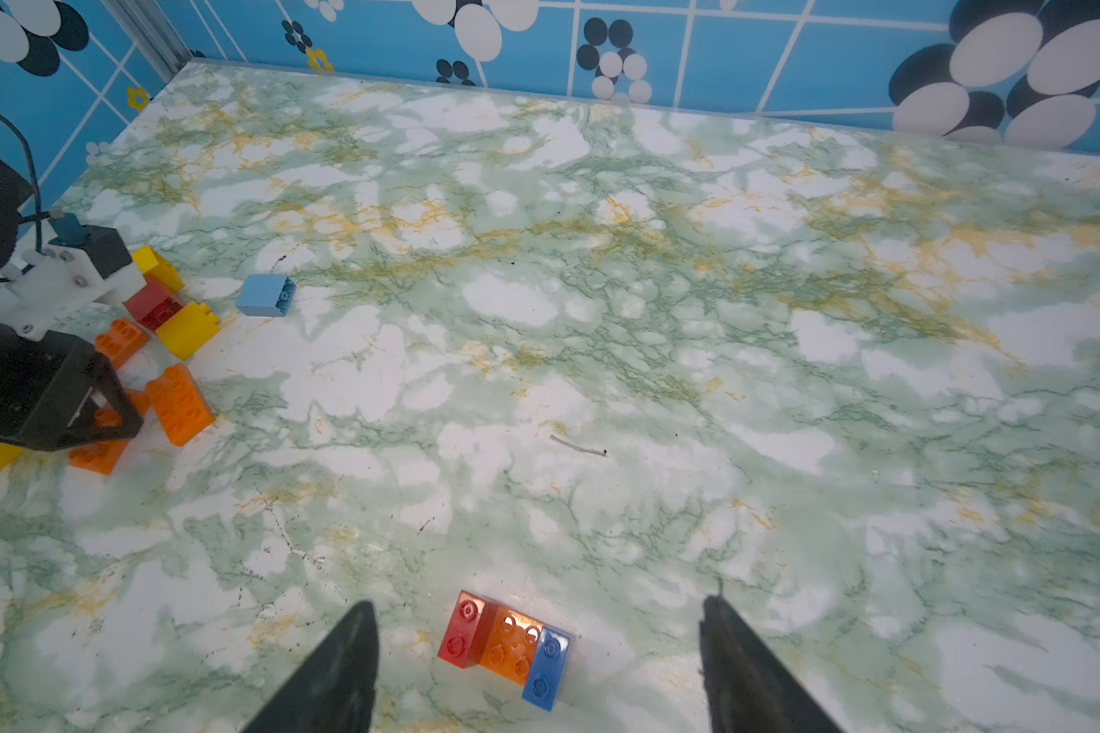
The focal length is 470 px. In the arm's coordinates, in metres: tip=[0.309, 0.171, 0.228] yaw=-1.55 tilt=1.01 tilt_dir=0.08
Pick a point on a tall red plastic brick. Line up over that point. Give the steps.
Tall red plastic brick: at (473, 611)
Spot straight below the gripper: (567, 651)
Offset right in the picture ≈ -0.052 m
Offset up in the picture ≈ 0.017 m
Picture right, in the arm's axes = (cos(yaw), sin(yaw)) = (cos(-1.55), sin(-1.55)) = (0.021, -1.000)
Picture up, in the arm's axes = (-sin(yaw), cos(yaw)) = (1.000, 0.021)
Move = offset right × picture right + offset up × picture up = -0.052 × (0.021, -1.000) + 0.017 × (1.000, 0.021) = (0.016, 0.052) m
Goal = tip + move = (0.309, 0.171) + (0.016, 0.052) = (0.325, 0.223) m
Distance to move = √(0.016² + 0.052²) = 0.054 m
Already lined up (within 0.02 m)? 0.054 ≥ 0.02, so no
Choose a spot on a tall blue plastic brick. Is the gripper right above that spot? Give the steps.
Tall blue plastic brick: at (267, 290)
Spot straight below the gripper: (567, 651)
Offset right in the picture ≈ -0.253 m
Offset up in the picture ≈ 0.252 m
Picture right, in the arm's axes = (cos(yaw), sin(yaw)) = (cos(-1.55), sin(-1.55)) = (0.021, -1.000)
Picture up, in the arm's axes = (-sin(yaw), cos(yaw)) = (1.000, 0.021)
Move = offset right × picture right + offset up × picture up = -0.253 × (0.021, -1.000) + 0.252 × (1.000, 0.021) = (0.247, 0.258) m
Goal = tip + move = (0.309, 0.171) + (0.247, 0.258) = (0.556, 0.429) m
Distance to move = √(0.247² + 0.258²) = 0.357 m
Lined up (within 0.02 m)? 0.357 ≥ 0.02, so no
